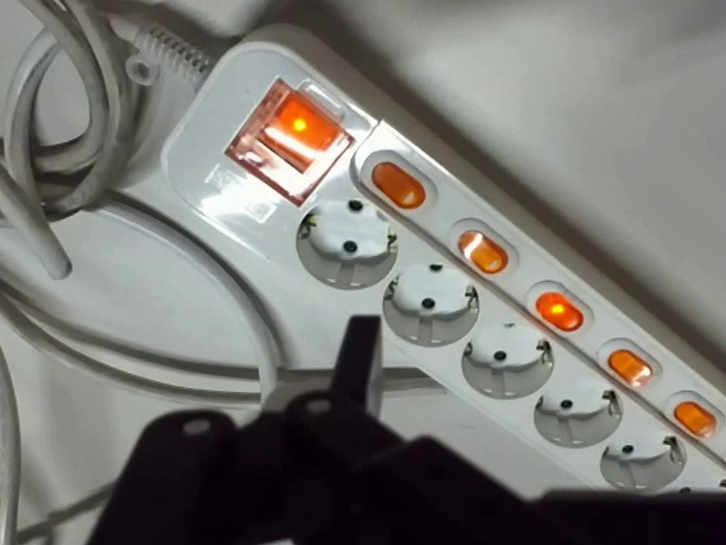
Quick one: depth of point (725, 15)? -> 0.243 m
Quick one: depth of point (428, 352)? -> 0.286 m
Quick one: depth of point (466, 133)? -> 0.277 m
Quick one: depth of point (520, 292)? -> 0.270 m
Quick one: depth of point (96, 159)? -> 0.283 m
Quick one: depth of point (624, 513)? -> 0.090 m
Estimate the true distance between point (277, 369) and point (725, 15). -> 0.244 m
